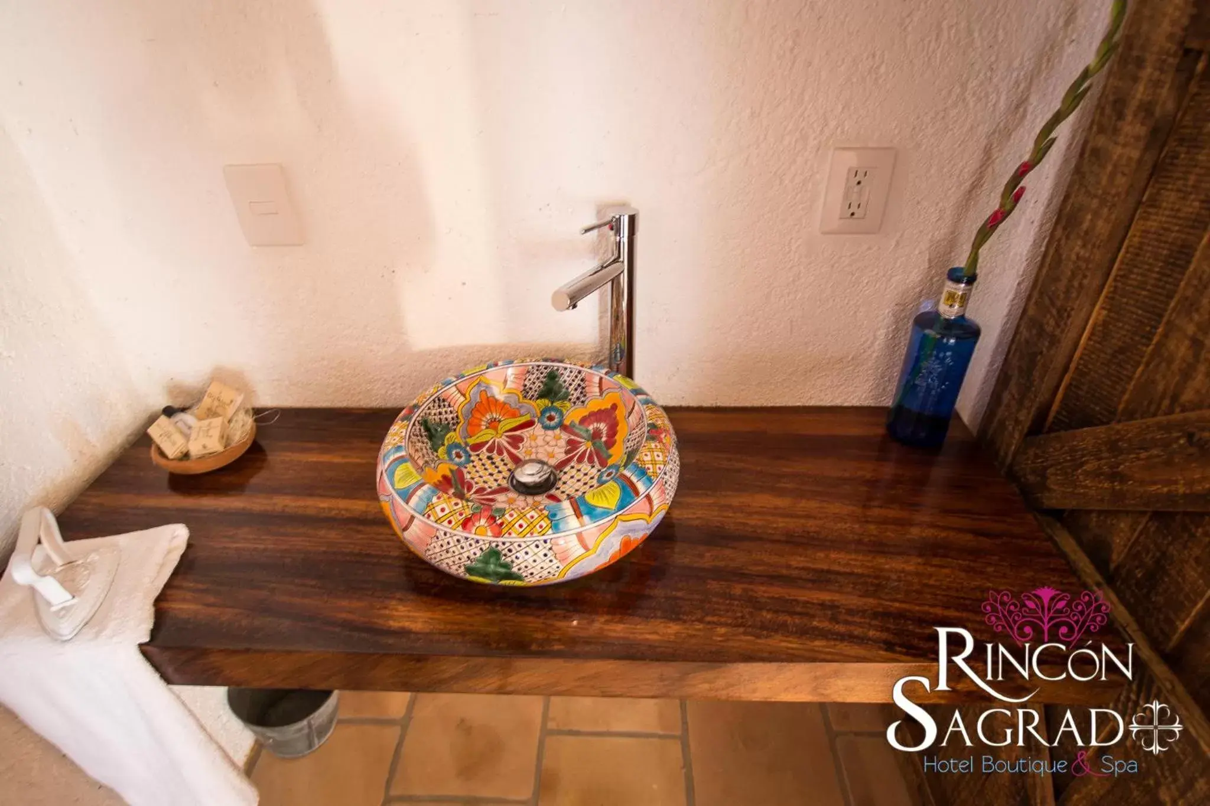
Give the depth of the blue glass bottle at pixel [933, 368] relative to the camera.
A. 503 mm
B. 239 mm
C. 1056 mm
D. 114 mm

C.

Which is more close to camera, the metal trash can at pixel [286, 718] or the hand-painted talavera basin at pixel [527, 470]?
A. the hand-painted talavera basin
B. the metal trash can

A.

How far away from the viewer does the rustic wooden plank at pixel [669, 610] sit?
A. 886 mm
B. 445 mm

A.

